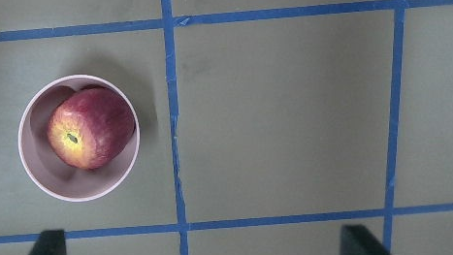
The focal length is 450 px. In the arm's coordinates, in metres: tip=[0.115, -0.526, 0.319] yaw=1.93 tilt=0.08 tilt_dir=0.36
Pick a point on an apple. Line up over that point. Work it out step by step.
Apple: at (90, 128)
Going straight down, the gripper lands at: (180, 74)
Gap right in the image ≈ -0.087 m
Gap up in the image ≈ -0.040 m
Image right, in the arm's axes = (cos(yaw), sin(yaw)) = (cos(1.93), sin(1.93)) = (-0.352, 0.936)
Image up, in the arm's axes = (-sin(yaw), cos(yaw)) = (-0.936, -0.352)
Move = gap right · image right + gap up · image up = -0.087 · (-0.352, 0.936) + (-0.040) · (-0.936, -0.352) = (0.068, -0.067) m
New position = tip + move = (0.115, -0.526) + (0.068, -0.067) = (0.183, -0.593) m
Distance to move = √(0.068² + (-0.067)²) = 0.095 m
Lined up to begin with (within 0.02 m)? 0.095 ≥ 0.02, so no
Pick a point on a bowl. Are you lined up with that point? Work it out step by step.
Bowl: at (64, 181)
Going straight down, the gripper lands at: (180, 74)
Gap right in the image ≈ -0.124 m
Gap up in the image ≈ -0.108 m
Image right, in the arm's axes = (cos(yaw), sin(yaw)) = (cos(1.93), sin(1.93)) = (-0.352, 0.936)
Image up, in the arm's axes = (-sin(yaw), cos(yaw)) = (-0.936, -0.352)
Move = gap right · image right + gap up · image up = -0.124 · (-0.352, 0.936) + (-0.108) · (-0.936, -0.352) = (0.145, -0.078) m
New position = tip + move = (0.115, -0.526) + (0.145, -0.078) = (0.260, -0.604) m
Distance to move = √(0.145² + (-0.078)²) = 0.165 m
Lined up (within 0.02 m)? 0.165 ≥ 0.02, so no
